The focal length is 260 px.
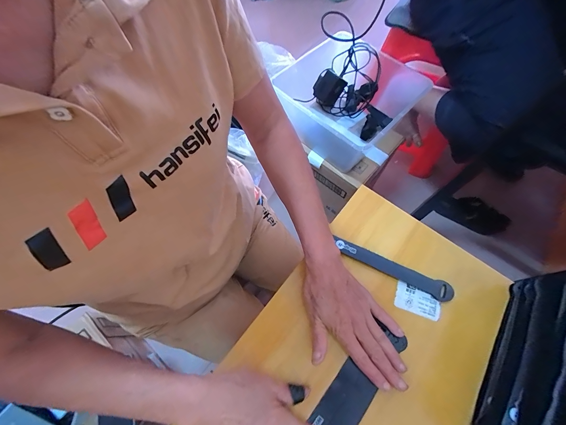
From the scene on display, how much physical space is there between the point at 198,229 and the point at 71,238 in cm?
12.0

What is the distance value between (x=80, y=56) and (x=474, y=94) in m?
0.76

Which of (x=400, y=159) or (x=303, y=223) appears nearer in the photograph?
(x=303, y=223)

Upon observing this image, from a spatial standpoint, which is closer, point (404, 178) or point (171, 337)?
point (171, 337)

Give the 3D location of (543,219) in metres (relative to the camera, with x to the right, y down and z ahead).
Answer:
(0.908, 0.023, 0.894)

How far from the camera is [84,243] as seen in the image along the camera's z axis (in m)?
0.19

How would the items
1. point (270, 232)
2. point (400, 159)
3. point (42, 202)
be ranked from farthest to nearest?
point (400, 159) → point (270, 232) → point (42, 202)

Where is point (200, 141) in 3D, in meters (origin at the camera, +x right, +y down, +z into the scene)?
(-0.075, -0.065, 0.234)

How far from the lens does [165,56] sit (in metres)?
0.19

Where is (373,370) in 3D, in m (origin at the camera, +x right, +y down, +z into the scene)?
(0.107, 0.186, 0.302)

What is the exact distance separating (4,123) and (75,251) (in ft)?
0.33

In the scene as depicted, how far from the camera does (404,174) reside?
1.05m

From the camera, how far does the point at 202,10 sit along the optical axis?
0.20 metres

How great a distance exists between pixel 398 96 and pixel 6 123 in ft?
2.78

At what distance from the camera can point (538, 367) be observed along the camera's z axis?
0.26 meters

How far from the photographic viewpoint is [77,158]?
162 millimetres

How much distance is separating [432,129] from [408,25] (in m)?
0.32

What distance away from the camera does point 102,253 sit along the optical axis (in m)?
0.21

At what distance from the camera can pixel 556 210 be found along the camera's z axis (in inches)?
33.32

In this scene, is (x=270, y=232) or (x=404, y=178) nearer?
(x=270, y=232)

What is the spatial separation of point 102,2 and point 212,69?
0.329 feet

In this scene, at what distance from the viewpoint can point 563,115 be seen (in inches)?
22.12

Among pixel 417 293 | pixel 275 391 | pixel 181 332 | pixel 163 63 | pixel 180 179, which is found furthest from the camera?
pixel 181 332
